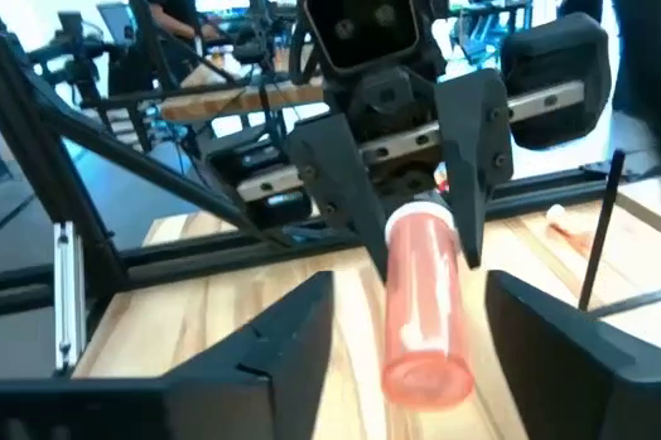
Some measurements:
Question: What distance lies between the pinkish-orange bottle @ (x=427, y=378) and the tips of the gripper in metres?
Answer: 0.024 m

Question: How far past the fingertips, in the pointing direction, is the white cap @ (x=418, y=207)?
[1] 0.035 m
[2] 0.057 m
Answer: 1

